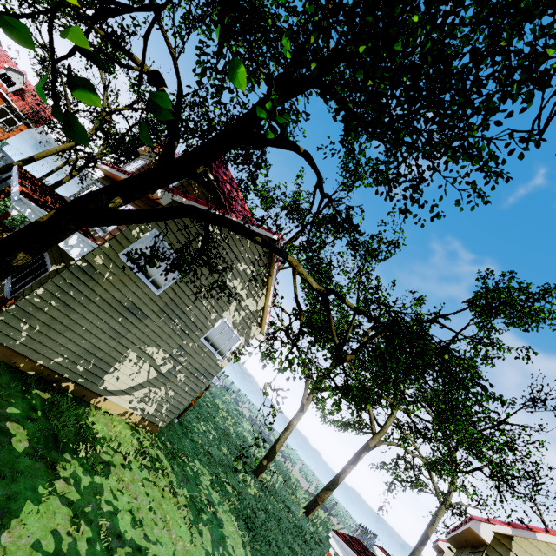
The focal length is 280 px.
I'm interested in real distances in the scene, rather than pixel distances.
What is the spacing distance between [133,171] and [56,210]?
1061 centimetres

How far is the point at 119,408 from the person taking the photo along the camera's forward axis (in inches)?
421

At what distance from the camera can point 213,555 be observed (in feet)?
29.2

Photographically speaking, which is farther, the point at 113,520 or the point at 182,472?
the point at 182,472

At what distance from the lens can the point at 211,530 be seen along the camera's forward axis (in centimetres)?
1001

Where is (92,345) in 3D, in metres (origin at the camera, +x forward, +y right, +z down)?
(9.14, -6.10, 2.21)

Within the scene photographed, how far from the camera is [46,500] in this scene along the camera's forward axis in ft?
18.1

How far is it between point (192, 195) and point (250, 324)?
21.8ft

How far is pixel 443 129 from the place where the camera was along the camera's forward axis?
3367 mm

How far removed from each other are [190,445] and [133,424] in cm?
490

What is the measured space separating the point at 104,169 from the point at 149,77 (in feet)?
46.7

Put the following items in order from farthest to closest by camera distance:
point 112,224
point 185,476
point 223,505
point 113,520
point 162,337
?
point 223,505 → point 185,476 → point 162,337 → point 113,520 → point 112,224

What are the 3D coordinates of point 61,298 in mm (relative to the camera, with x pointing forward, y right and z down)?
(8062, -6286, 592)

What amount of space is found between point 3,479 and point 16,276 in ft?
20.1

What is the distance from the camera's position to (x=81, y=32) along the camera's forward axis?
136cm

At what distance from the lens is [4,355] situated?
7.72 metres

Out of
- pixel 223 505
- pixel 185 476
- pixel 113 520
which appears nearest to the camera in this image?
pixel 113 520

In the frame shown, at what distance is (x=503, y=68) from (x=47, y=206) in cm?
1032

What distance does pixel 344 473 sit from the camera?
2598 cm

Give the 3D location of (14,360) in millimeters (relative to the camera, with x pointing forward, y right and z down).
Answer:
(7910, -7502, 2361)

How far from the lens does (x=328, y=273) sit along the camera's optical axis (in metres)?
34.8

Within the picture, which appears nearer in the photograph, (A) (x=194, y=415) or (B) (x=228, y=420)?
(A) (x=194, y=415)
